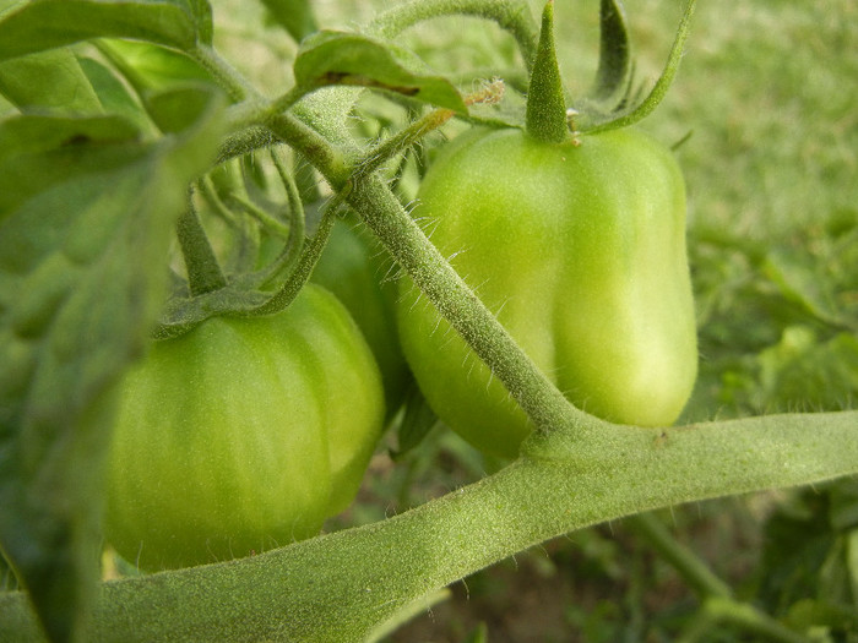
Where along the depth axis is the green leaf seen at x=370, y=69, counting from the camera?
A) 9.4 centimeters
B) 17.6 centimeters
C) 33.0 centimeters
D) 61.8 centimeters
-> B)
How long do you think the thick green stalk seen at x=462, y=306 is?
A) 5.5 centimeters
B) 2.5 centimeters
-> A)
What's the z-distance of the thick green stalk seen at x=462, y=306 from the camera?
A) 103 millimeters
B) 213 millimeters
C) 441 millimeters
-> B)
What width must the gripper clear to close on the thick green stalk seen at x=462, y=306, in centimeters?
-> 0.6 centimeters
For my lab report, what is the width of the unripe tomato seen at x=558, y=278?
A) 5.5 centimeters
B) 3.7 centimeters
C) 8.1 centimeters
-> A)
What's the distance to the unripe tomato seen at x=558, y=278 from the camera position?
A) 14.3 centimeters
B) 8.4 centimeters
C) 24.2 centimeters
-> C)
